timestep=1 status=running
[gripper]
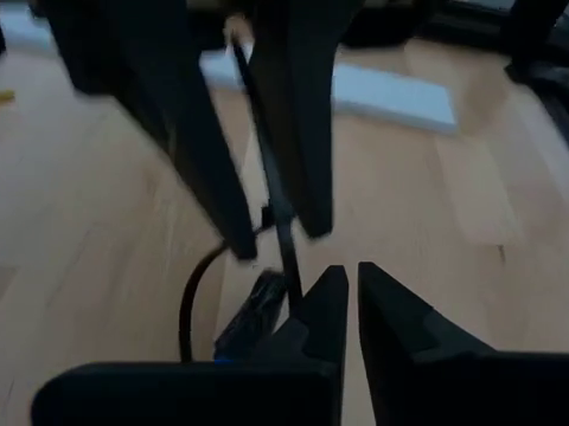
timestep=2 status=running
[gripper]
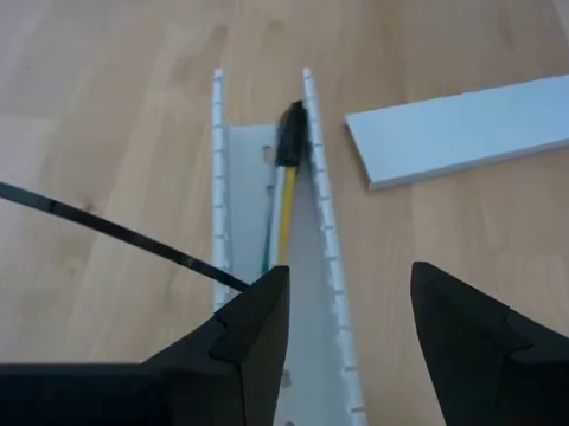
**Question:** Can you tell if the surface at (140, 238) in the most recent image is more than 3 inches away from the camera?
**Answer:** Yep.

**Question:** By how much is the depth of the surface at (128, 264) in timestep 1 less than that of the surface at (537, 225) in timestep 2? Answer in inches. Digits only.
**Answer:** 1.3

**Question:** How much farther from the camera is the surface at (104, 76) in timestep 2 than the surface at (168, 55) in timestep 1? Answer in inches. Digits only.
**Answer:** 6.5

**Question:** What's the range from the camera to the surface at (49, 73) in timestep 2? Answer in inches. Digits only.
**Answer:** 10.2

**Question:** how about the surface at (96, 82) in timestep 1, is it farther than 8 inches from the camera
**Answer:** Nope.

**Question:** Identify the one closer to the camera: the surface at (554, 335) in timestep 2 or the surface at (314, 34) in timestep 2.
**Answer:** surface at (554, 335) in timestep 2

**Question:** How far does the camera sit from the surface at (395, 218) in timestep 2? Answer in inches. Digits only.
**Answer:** 8.5

